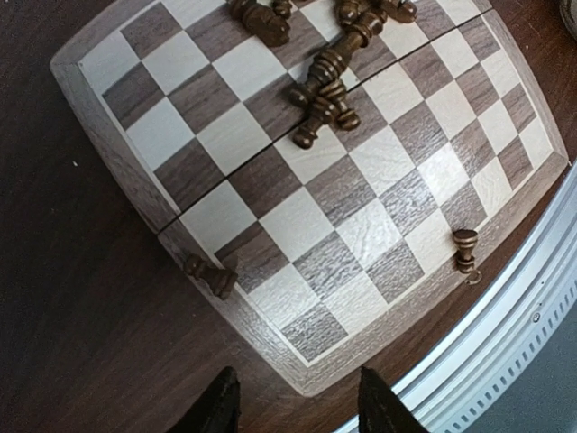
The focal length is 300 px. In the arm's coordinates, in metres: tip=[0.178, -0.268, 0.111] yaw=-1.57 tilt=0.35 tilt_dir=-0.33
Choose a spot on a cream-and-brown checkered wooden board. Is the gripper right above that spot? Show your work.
Cream-and-brown checkered wooden board: at (331, 230)
Going straight down, the gripper lands at: (284, 305)
Gap right in the image: about 0.026 m
Gap up in the image: about 0.043 m
Image right, in the arm's axes = (cos(yaw), sin(yaw)) = (cos(-1.57), sin(-1.57)) = (0.001, -1.000)
Image up, in the arm's axes = (-sin(yaw), cos(yaw)) = (1.000, 0.001)
Move = gap right * image right + gap up * image up = 0.026 * (0.001, -1.000) + 0.043 * (1.000, 0.001) = (0.043, -0.026) m
New position = tip + move = (0.178, -0.268) + (0.043, -0.026) = (0.221, -0.294) m
Distance to move = sqrt(0.043^2 + (-0.026)^2) = 0.050 m
Lined up (within 0.02 m)? 0.050 >= 0.02, so no
